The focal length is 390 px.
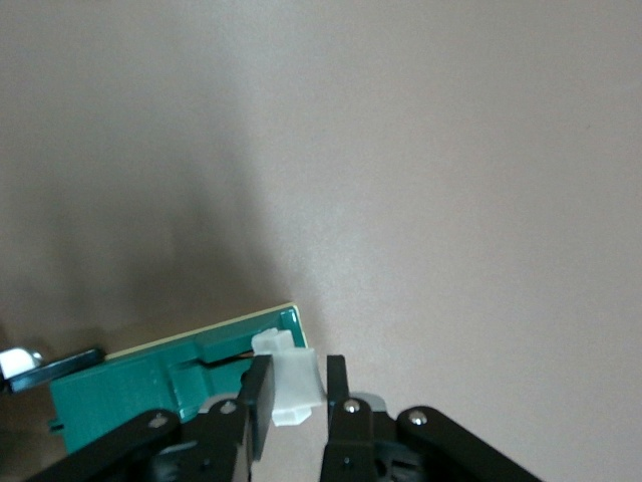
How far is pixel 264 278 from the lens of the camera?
0.728 ft

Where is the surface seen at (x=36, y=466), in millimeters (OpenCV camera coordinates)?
(-149, 116, 200)

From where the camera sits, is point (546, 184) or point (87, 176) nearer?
point (87, 176)

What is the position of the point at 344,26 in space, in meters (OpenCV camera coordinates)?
(0.013, -0.130, 0.232)

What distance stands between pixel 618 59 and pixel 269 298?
0.28m

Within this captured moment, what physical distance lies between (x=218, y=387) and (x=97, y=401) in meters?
0.06

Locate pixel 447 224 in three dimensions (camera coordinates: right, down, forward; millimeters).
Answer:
(77, -11, 241)

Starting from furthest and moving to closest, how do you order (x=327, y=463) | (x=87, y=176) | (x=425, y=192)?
(x=425, y=192) → (x=87, y=176) → (x=327, y=463)

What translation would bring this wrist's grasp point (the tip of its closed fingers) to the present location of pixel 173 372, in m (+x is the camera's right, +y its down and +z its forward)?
(-0.061, 0.002, 0.021)

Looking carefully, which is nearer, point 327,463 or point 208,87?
point 327,463

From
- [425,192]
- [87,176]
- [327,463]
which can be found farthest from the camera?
[425,192]

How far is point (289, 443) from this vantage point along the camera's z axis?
223 millimetres

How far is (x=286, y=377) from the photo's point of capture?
15.9 cm

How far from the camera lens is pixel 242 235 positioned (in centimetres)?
22.0

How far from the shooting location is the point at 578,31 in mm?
258

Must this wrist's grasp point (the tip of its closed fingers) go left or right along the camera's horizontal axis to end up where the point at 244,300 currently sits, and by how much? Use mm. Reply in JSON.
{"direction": "left", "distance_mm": 34}

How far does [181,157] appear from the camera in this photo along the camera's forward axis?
0.706ft

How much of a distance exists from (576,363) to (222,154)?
0.858 feet

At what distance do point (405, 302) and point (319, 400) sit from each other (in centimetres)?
9.8

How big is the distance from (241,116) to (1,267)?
5.84 inches

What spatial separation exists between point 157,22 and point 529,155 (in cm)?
23.8

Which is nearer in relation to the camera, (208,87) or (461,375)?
(208,87)

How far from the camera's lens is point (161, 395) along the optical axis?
0.602ft

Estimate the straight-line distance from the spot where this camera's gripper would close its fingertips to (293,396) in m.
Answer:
0.008

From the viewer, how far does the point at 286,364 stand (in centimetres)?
16.1

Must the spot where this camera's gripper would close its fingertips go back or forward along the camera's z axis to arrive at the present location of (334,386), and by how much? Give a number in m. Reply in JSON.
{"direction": "back", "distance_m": 0.029}

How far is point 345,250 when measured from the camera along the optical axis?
0.23 m
